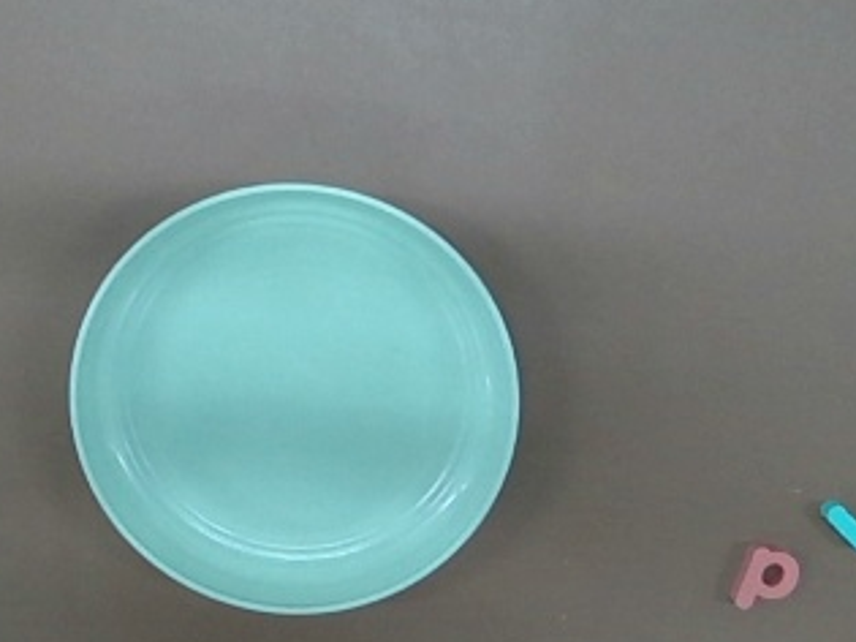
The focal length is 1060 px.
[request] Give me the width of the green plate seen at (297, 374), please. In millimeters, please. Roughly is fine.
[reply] 197 millimetres
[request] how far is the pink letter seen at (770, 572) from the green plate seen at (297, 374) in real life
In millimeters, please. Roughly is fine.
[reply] 244 millimetres
